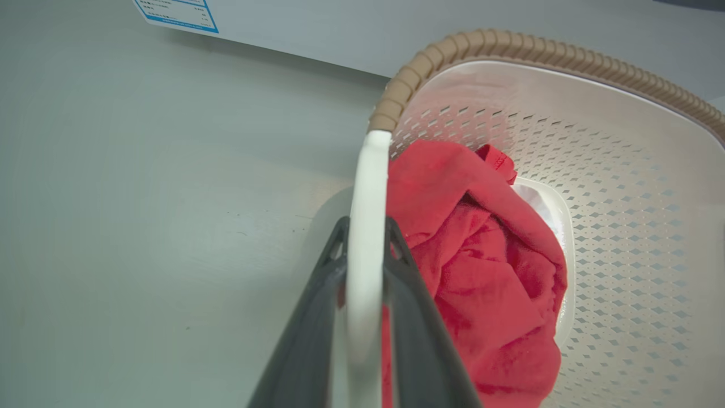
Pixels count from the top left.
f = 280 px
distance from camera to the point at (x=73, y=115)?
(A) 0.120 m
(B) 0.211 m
(B) 0.211 m
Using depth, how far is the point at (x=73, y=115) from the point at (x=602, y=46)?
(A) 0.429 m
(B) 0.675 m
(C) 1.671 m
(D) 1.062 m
(A) 0.429 m
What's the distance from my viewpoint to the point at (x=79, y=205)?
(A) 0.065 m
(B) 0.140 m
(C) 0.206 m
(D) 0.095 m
(C) 0.206 m
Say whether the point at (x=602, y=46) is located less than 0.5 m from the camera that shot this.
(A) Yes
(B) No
(A) Yes
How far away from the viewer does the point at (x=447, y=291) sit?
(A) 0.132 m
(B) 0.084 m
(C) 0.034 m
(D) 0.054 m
(A) 0.132 m
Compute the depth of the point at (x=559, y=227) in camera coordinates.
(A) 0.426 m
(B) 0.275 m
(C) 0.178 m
(B) 0.275 m
